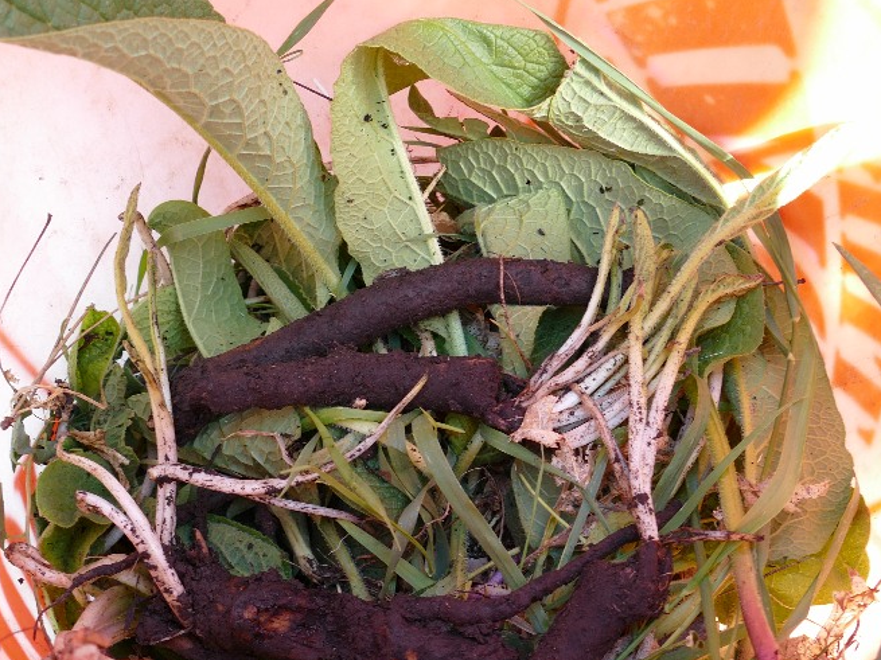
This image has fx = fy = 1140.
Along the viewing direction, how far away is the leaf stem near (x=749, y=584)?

approximately 30.0 cm

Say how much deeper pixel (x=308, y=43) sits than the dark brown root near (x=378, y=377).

approximately 7.8 cm

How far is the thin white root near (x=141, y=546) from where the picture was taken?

approximately 30.1 cm

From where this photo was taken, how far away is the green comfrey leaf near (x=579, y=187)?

approximately 33.5 cm

